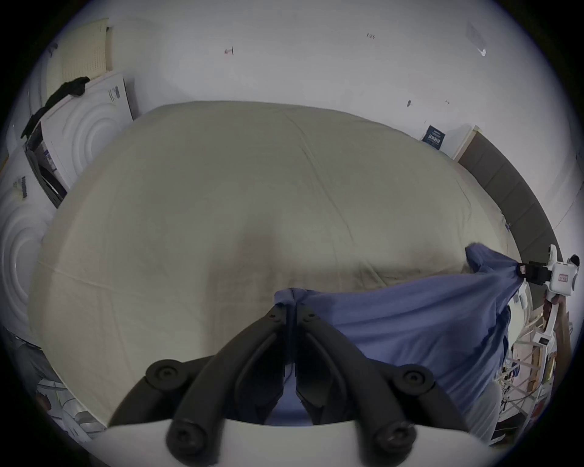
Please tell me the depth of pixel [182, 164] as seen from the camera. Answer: 304 millimeters
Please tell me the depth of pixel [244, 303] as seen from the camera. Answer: 186 millimeters
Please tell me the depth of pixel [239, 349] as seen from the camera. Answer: 61 millimeters
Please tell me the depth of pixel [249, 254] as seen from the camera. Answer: 220 millimeters
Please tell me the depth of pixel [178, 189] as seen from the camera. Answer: 265 millimeters
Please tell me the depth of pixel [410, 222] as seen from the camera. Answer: 301 millimeters
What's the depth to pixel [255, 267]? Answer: 212 millimeters
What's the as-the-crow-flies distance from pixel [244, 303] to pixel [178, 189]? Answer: 237 millimeters
